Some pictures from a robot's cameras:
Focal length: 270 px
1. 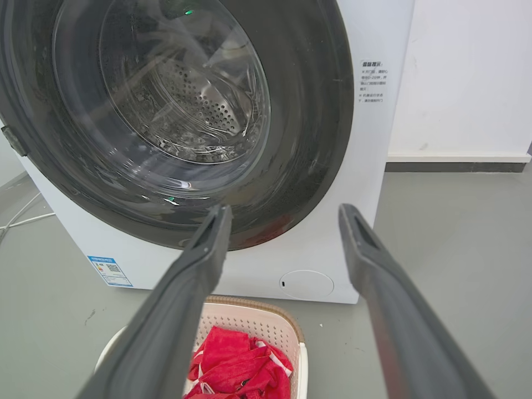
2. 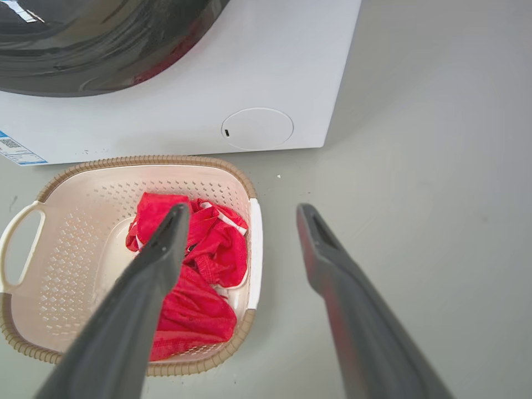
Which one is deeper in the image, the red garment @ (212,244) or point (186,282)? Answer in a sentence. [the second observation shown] That would be the red garment @ (212,244).
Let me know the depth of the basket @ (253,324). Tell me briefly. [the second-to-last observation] Somewhere near 51.7 cm.
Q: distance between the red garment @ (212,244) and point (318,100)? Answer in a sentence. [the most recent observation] That's roughly 25.7 cm.
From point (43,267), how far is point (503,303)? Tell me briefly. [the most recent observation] Best guess: 63.9 cm.
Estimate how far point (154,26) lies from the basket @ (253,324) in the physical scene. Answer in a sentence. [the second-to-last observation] They're about 50.2 cm apart.
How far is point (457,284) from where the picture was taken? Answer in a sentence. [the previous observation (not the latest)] Its depth is about 63.3 cm.
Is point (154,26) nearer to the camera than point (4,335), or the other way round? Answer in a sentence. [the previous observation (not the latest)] That's point (154,26).
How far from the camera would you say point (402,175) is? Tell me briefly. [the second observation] 49.4 cm.
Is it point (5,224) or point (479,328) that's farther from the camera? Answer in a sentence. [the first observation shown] Point (5,224) is further away.
